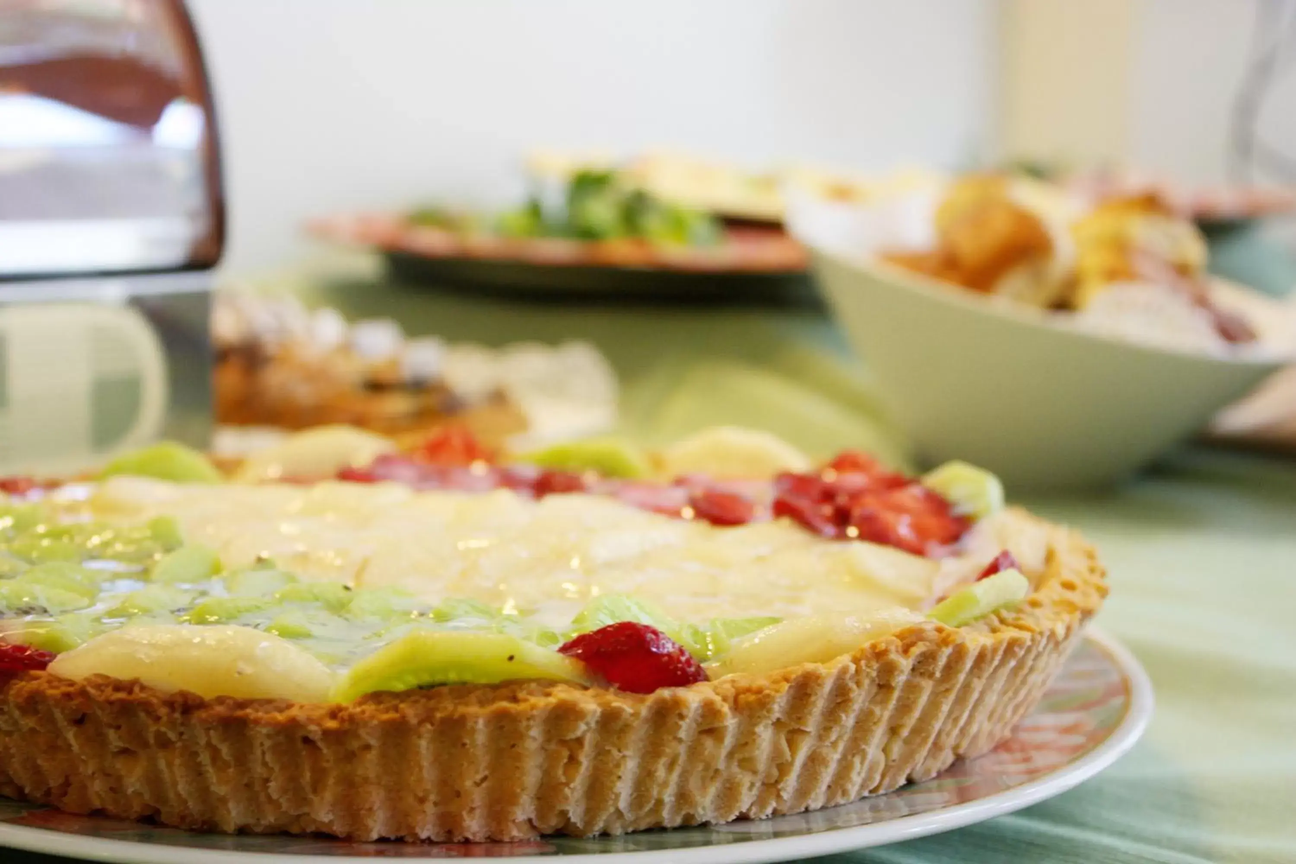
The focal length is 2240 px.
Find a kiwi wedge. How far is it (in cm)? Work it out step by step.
Location: (455, 663)
Endpoints: (338, 681), (577, 661)
Apparent size = √((577 − 338)² + (681 − 661)²) = 240 px
Actual size ≈ 4.7 cm
Distance from the camera = focal length × actual size / apparent size = 2240 × 4.7 / 240 = 43.9 cm
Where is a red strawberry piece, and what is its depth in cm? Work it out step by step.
Location: (635, 657)
Endpoints: (563, 645), (705, 672)
Apparent size = √((705 − 563)² + (672 − 645)²) = 145 px
Actual size ≈ 2.9 cm
Distance from the camera = focal length × actual size / apparent size = 2240 × 2.9 / 145 = 44.8 cm
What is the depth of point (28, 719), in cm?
44.7
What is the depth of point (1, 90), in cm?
66.3
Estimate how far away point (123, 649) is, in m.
0.448
